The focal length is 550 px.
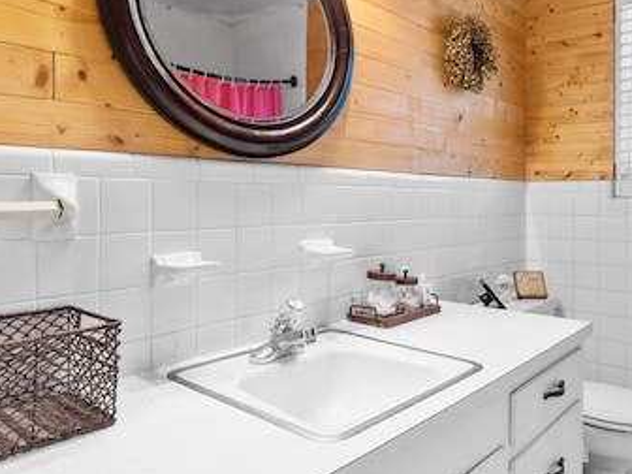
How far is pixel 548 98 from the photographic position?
106 inches

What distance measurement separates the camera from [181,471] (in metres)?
0.81

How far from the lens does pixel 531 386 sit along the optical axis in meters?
1.36

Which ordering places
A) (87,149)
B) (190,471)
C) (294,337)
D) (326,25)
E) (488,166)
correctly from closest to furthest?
(190,471) < (87,149) < (294,337) < (326,25) < (488,166)

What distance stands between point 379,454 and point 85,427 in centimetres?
47

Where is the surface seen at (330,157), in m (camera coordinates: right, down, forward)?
(0.05, -0.25, 1.67)

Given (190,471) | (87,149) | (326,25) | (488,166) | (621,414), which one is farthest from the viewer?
(488,166)

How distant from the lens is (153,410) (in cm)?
104

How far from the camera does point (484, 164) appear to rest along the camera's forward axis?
244 cm

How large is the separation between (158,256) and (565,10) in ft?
7.86

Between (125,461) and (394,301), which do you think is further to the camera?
(394,301)

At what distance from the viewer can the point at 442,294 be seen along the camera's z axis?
2170 mm

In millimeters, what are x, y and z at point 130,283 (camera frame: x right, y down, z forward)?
(-392, 95, 1215)

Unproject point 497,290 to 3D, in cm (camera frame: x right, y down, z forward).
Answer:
(79, 23, 235)

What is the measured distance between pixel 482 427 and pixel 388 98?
3.78ft

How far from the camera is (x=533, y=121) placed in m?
2.75

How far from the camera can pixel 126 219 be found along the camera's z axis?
1204 millimetres

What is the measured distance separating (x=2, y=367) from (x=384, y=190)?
1240 millimetres

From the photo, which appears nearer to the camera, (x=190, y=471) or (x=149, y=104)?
(x=190, y=471)

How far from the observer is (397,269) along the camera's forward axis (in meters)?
1.92

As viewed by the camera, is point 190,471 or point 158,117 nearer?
point 190,471

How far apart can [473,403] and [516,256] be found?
1766mm

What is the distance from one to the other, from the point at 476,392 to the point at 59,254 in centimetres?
87
